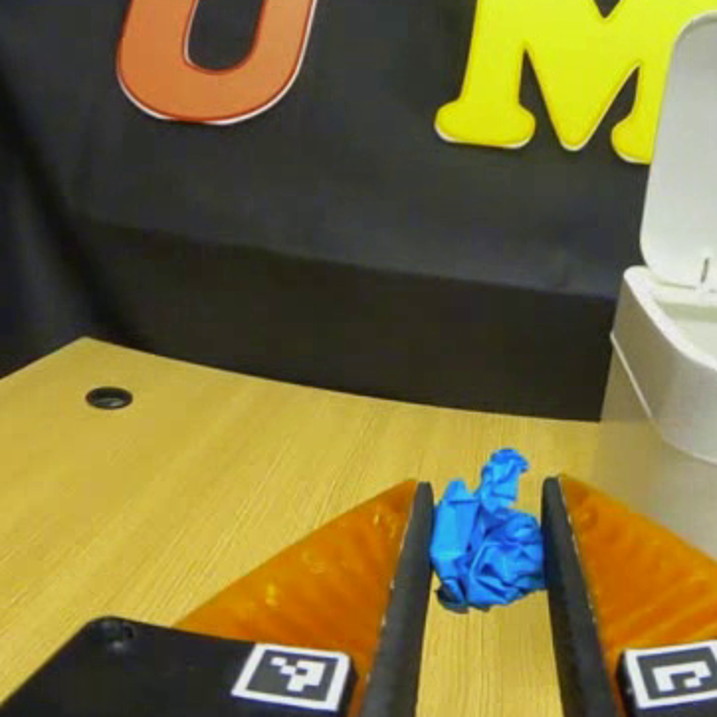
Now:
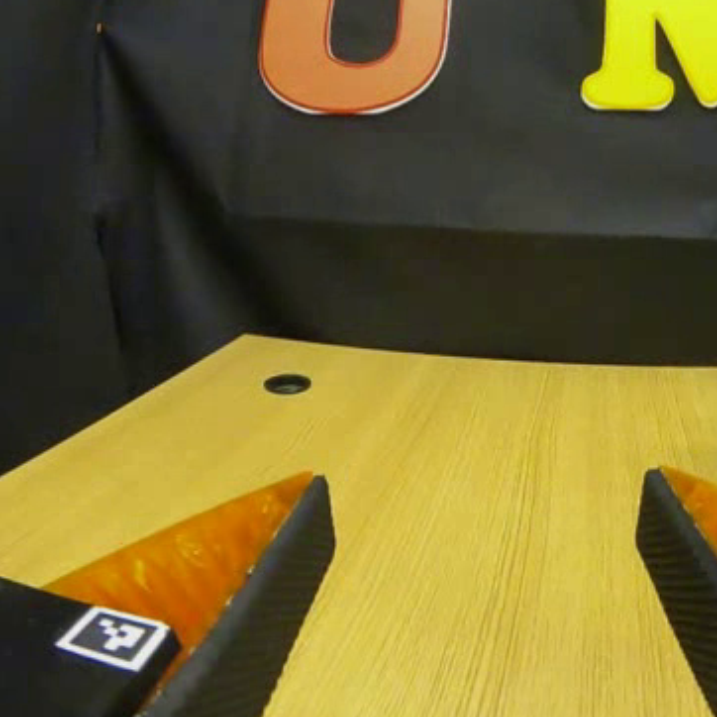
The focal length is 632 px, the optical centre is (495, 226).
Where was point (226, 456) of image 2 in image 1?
[40, 466]
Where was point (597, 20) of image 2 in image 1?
[462, 45]
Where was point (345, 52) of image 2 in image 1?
[202, 56]
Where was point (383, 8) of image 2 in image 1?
[245, 13]
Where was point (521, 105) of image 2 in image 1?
[372, 130]
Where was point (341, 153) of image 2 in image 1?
[186, 163]
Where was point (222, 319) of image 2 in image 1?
[65, 320]
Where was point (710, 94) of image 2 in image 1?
[573, 136]
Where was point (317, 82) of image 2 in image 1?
[170, 86]
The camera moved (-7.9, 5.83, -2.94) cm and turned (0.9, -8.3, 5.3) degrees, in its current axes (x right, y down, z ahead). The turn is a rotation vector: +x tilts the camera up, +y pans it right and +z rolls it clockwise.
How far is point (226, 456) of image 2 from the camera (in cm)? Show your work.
In image 1: (40, 466)
Lens distortion: too large to triangulate
Depth ≈ 46.6 cm
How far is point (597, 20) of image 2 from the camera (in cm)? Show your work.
In image 1: (462, 45)
Lens distortion: too large to triangulate
Depth ≈ 71.5 cm
